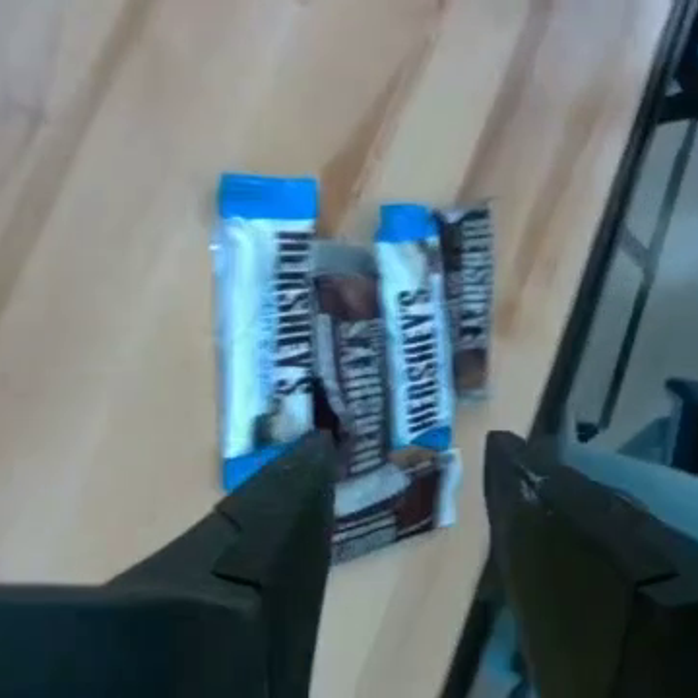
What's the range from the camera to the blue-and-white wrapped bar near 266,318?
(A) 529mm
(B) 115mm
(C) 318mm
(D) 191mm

D

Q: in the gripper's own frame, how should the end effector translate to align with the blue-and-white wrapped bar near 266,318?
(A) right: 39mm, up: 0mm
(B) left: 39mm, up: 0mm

B

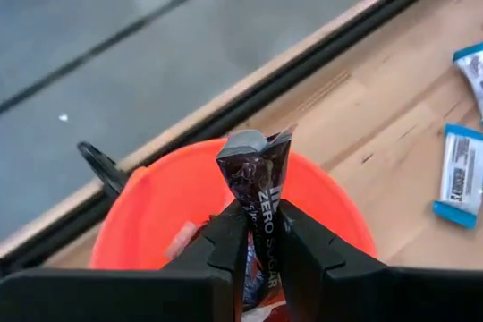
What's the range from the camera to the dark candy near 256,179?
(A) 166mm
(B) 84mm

B

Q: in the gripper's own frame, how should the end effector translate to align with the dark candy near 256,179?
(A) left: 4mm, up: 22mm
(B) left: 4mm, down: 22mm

A

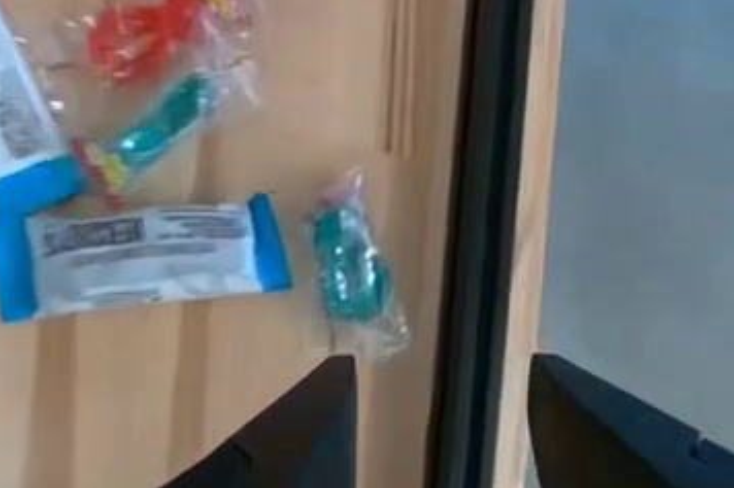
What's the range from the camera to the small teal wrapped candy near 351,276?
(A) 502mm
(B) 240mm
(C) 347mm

B

